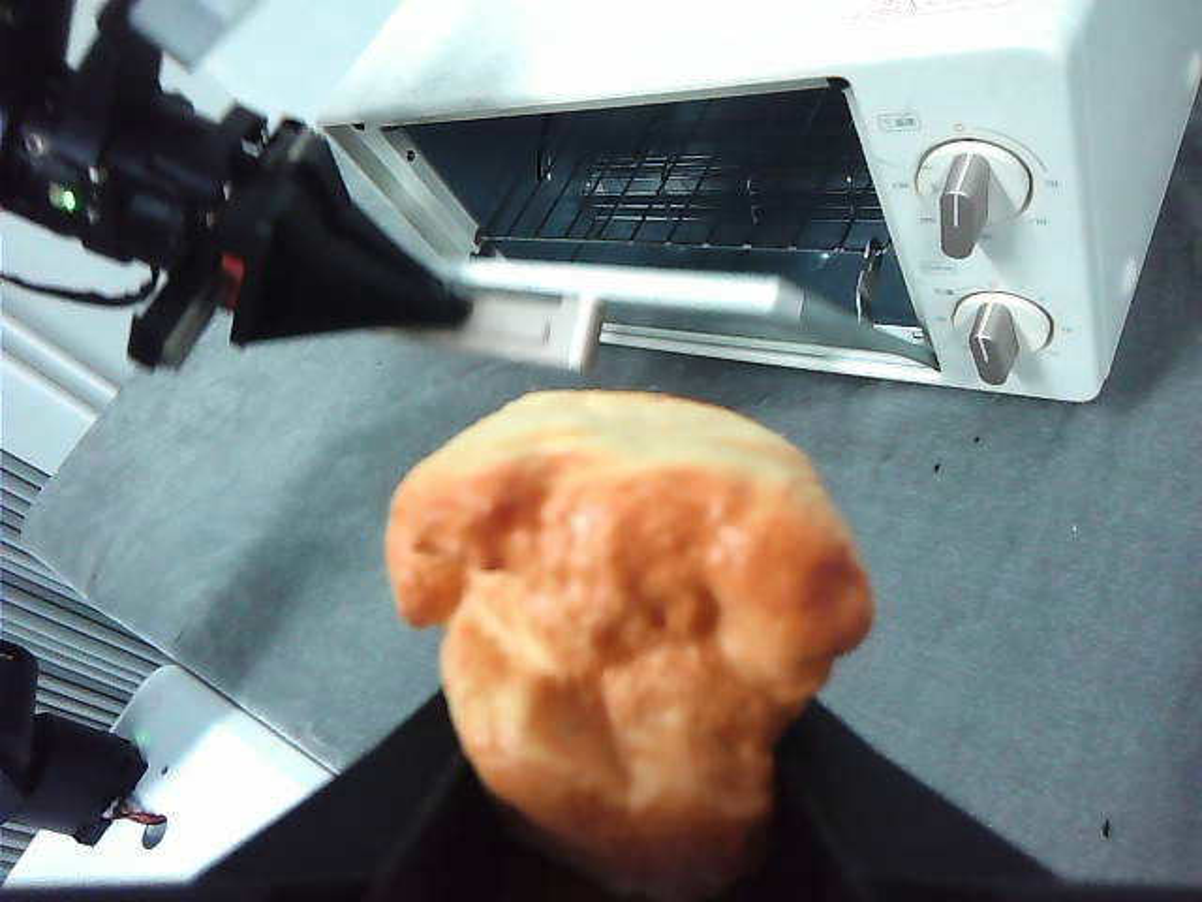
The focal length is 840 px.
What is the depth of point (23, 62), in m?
0.30
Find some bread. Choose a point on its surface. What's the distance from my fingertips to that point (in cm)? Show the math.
Where the fingertips would meet: pixel (622, 651), depth ≈ 12.3 cm
Bread: pixel (631, 559), depth ≈ 7.5 cm
Ahead = object depth - fingertip depth = 7.5 - 12.3 = -4.8 cm
Right of the fingertips ≈ 0.0 cm
Down from the fingertips ≈ -2.0 cm
Straight-line distance = √(ahead² + right² + down²) = √((-4.8)² + 0.0² + (-2.0)²) = 5.2 cm
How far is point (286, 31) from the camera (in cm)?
119.4
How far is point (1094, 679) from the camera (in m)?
0.33
